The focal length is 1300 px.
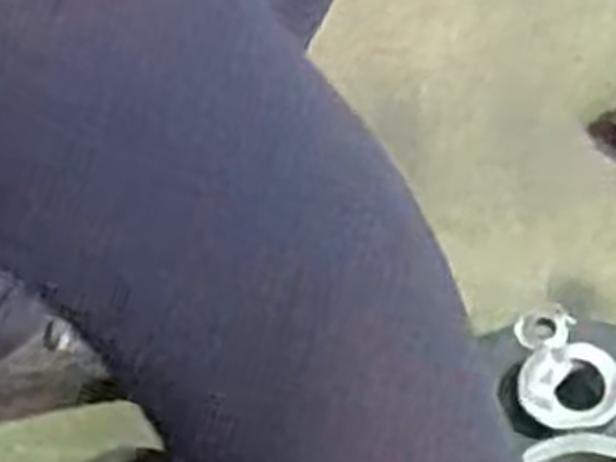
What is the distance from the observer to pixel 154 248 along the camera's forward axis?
307 mm

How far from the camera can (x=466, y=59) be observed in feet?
2.67

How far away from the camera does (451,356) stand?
1.086 ft

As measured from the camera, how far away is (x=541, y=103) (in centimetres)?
80.4

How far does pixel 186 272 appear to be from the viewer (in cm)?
31.2

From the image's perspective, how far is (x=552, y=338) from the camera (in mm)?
569

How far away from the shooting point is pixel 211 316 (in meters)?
0.32

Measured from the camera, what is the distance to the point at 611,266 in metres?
0.75
